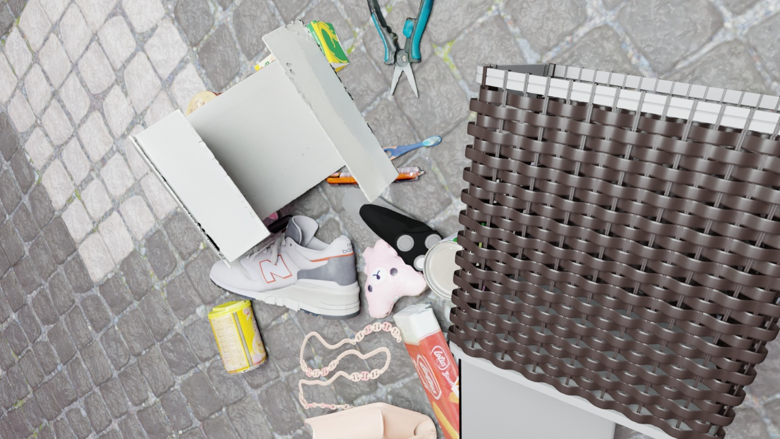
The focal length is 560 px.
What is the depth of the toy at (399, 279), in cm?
73.5
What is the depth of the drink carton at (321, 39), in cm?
74.6
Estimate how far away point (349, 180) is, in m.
0.73
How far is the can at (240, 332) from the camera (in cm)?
88.3
